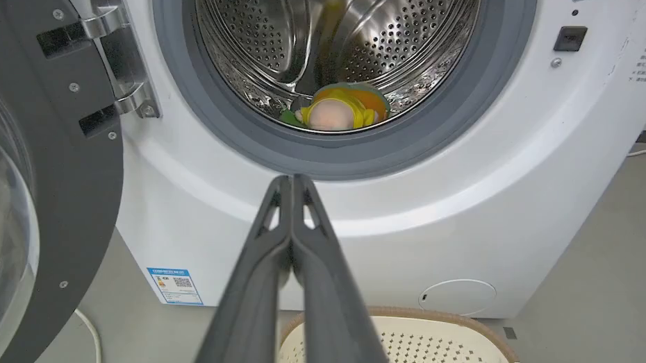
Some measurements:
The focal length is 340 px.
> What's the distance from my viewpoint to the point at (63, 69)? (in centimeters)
roughly 25.4 cm
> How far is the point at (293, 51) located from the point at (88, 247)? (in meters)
roughly 0.487 m
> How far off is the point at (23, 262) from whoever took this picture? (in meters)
roughly 0.225 m
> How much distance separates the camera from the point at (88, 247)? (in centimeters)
roughly 33.0 cm
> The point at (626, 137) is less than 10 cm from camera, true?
no
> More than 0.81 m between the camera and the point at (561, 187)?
no
